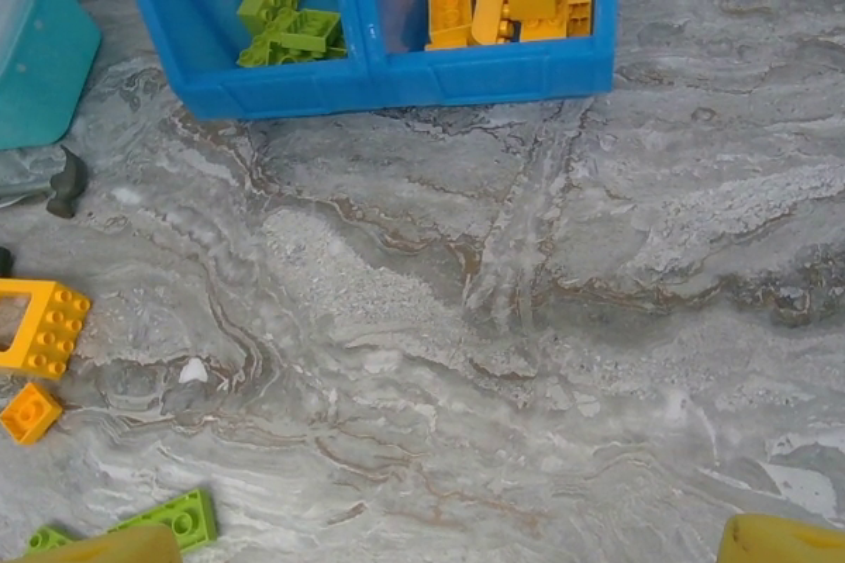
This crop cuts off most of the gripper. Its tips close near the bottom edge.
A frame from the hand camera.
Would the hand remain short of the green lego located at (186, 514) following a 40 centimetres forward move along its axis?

no

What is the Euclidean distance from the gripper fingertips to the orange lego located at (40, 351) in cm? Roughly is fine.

I estimate 39 centimetres.

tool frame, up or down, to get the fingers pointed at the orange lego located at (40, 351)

Move down.

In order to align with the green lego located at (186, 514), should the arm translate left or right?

The answer is left.

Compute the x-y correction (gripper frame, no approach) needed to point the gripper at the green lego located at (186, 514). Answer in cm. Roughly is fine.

Shift 15 centimetres to the left and 16 centimetres down.

